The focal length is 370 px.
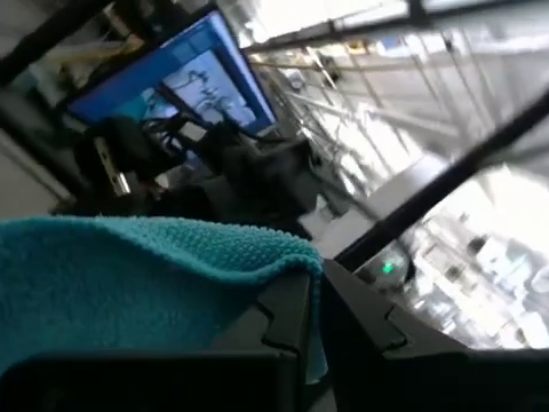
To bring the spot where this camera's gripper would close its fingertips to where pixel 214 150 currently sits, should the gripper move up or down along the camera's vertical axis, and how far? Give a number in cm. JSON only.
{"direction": "up", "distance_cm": 7.7}

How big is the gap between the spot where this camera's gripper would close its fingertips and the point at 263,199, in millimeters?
217

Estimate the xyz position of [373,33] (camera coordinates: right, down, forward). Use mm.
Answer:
(737, -1282, 2750)

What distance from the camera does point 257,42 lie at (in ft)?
14.804

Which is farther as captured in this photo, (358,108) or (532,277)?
(358,108)

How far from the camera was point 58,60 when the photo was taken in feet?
3.592

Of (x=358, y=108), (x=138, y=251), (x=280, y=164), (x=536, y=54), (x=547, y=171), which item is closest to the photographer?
(x=138, y=251)

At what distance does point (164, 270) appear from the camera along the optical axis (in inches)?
4.14

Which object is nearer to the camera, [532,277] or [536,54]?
[536,54]

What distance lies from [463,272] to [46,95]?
426.9cm

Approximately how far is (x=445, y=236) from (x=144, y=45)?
4067 millimetres

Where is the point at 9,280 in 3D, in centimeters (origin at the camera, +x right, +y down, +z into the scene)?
(-7.6, 2.2, 10.6)

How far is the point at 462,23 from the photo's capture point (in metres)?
2.030

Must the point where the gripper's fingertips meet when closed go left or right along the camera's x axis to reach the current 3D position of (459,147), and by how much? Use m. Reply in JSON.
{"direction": "right", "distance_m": 1.858}

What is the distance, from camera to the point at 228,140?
381mm

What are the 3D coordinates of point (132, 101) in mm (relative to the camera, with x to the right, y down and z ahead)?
(-343, -252, 894)

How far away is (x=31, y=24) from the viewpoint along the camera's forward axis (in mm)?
3923

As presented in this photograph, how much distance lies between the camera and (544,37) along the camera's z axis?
7.438ft

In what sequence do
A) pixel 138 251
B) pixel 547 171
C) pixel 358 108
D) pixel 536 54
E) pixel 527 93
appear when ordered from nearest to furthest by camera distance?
pixel 138 251 → pixel 536 54 → pixel 527 93 → pixel 547 171 → pixel 358 108

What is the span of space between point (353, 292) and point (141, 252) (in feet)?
0.198

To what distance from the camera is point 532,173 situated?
3.144 meters

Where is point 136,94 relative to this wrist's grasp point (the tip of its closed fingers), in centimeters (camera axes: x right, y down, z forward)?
(-33.9, -28.5, 77.4)

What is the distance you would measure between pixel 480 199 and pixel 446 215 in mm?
387

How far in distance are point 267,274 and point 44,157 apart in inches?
36.35

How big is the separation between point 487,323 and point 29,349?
188.29 inches

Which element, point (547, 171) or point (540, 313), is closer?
point (547, 171)

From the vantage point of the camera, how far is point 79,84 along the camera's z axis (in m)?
1.115
